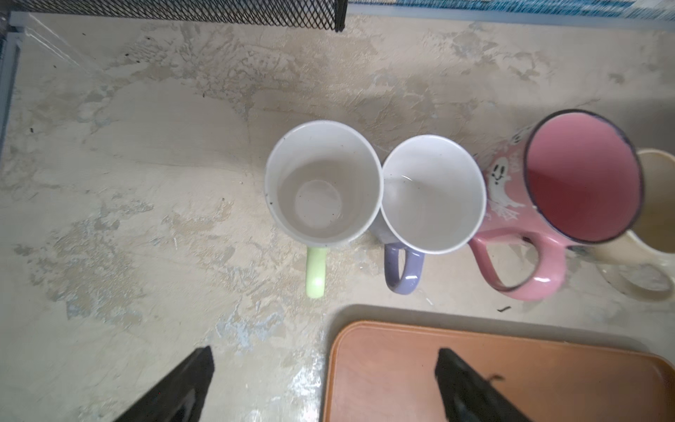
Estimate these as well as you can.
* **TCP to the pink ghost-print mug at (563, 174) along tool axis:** 11.6 cm
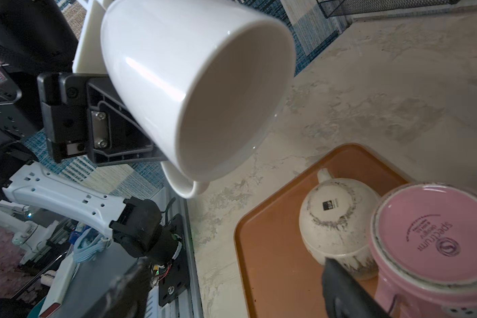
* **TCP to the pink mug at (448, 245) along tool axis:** 4.4 cm
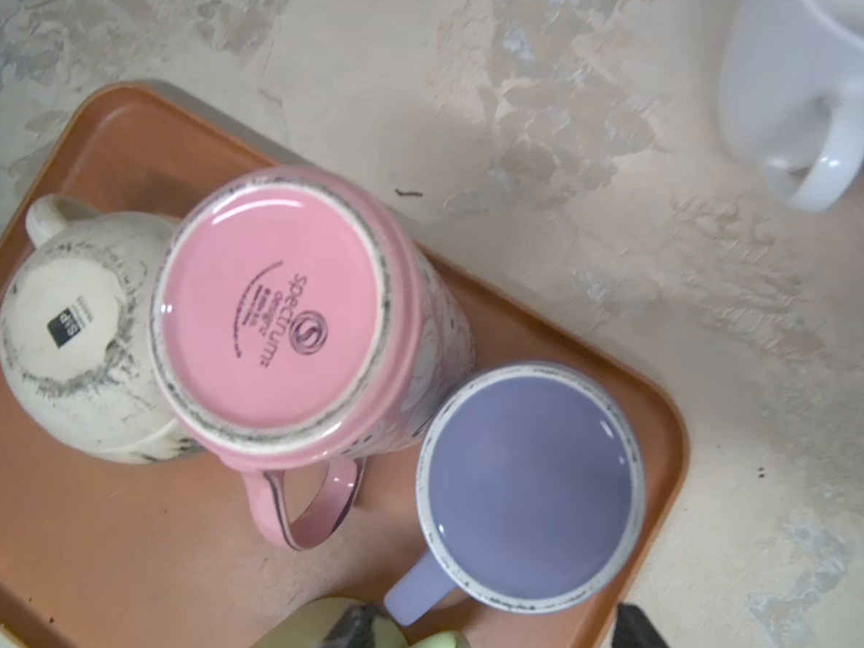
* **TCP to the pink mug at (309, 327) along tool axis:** 7.1 cm
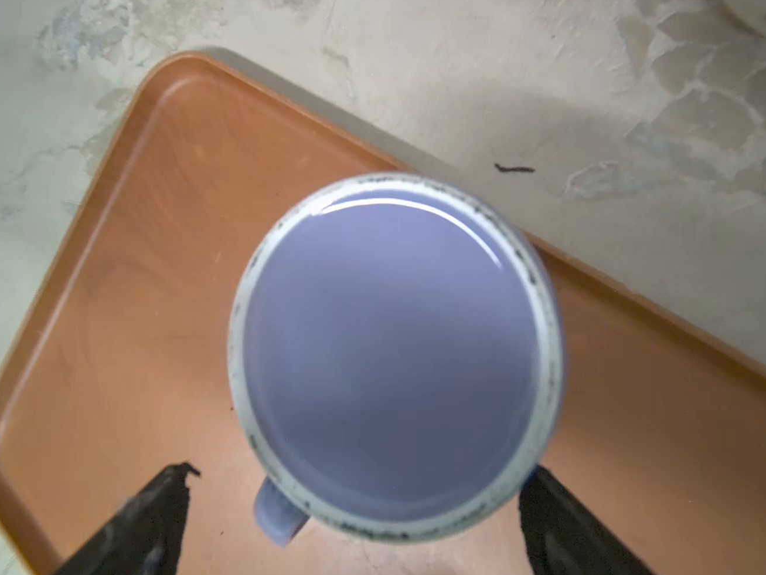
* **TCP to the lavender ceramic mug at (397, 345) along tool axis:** 1.0 cm
